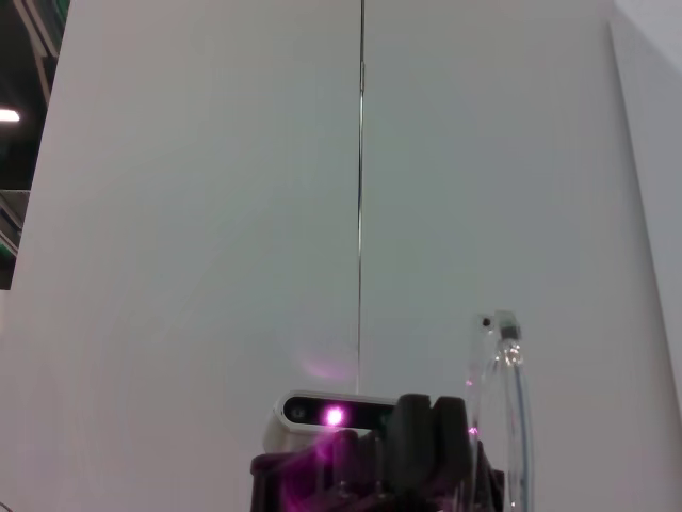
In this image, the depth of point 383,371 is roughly 0.732 m.
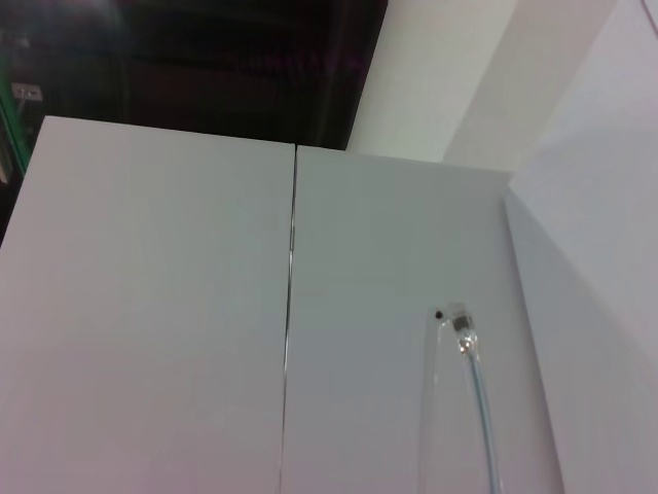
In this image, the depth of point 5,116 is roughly 2.796 m.
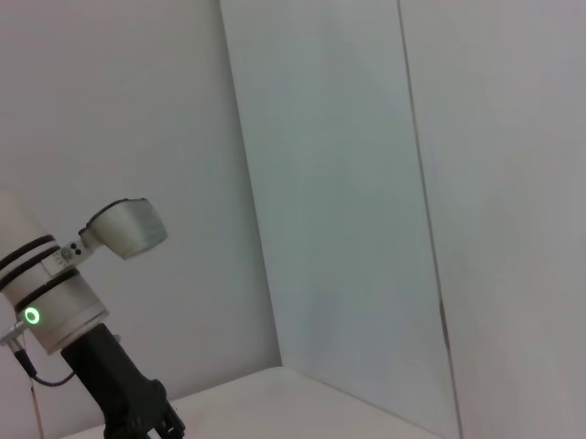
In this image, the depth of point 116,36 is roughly 0.825 m.
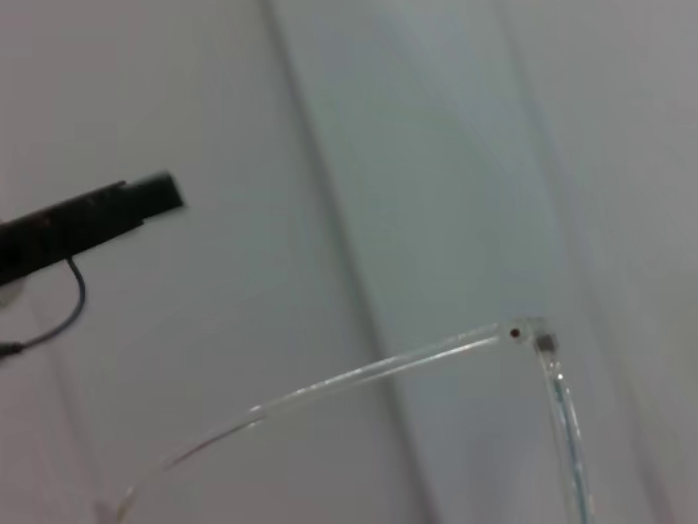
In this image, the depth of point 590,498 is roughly 0.731 m.
